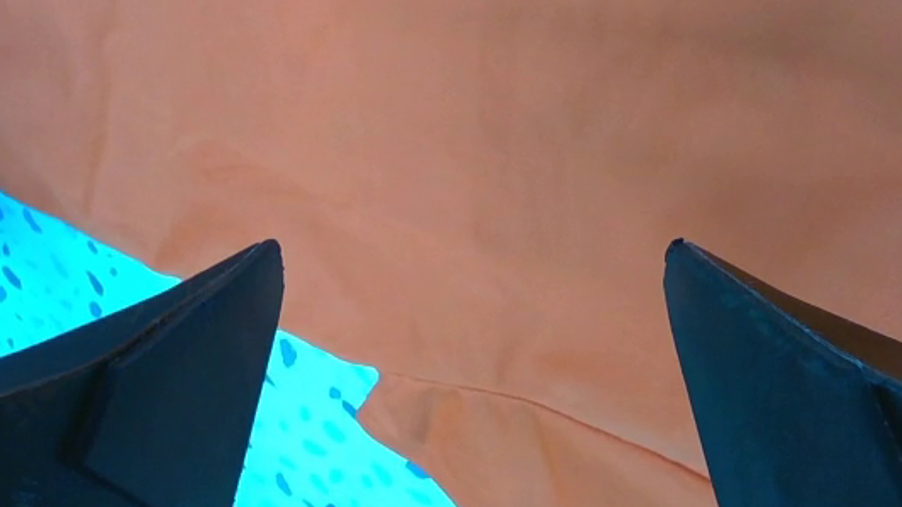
Operator: Is the cloth located at (477, 27) within a radius of 60 mm around the gripper fingertips?
[A] No
[B] Yes
Robot: A
